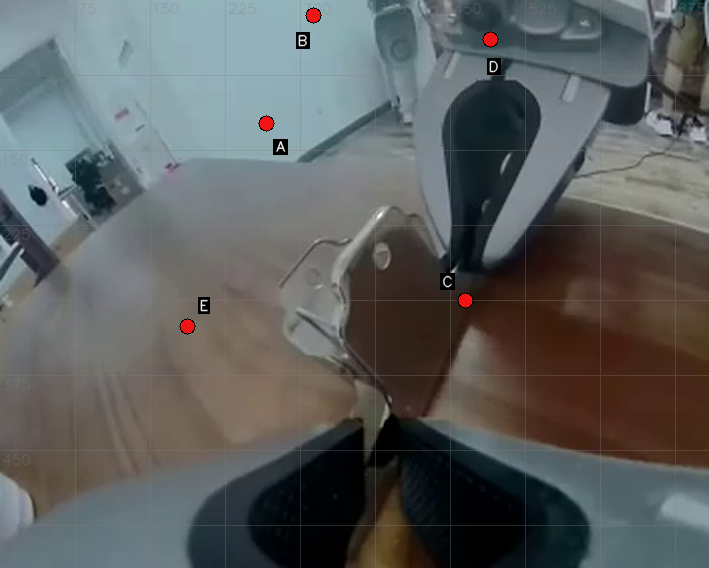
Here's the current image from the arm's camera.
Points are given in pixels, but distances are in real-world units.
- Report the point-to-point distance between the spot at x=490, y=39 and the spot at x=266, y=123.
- 239.1 cm
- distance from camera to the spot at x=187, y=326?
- 22.3 cm
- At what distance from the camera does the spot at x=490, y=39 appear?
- 10.9 cm
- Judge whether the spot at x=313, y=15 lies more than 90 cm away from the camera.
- yep
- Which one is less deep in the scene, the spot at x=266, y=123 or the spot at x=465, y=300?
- the spot at x=465, y=300
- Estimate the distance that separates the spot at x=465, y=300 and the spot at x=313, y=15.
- 286.4 cm
